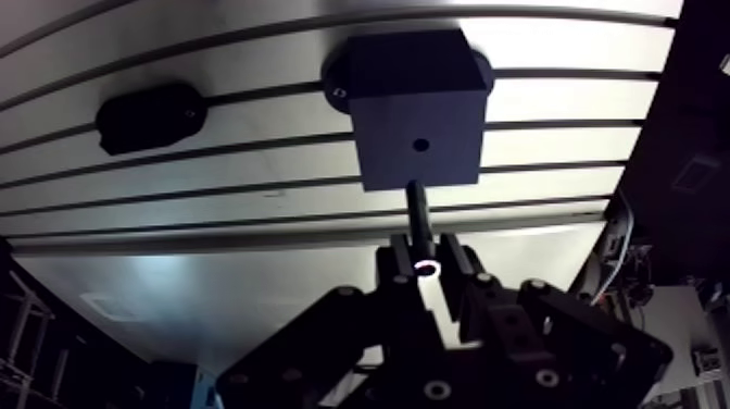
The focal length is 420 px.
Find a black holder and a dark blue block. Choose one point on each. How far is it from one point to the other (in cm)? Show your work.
Black holder: pixel (148, 118), depth ≈ 28.6 cm
Dark blue block: pixel (418, 108), depth ≈ 21.5 cm
Gap across the image ≈ 19.0 cm
Depth gap = 28.6 - 21.5 = 7.1 cm
Straight-line distance = √(gap across the image² + depth gap²) = √(19.0² + 7.1²) = 20.3 cm
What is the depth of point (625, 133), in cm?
30.4
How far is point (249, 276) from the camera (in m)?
0.478
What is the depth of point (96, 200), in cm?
39.2
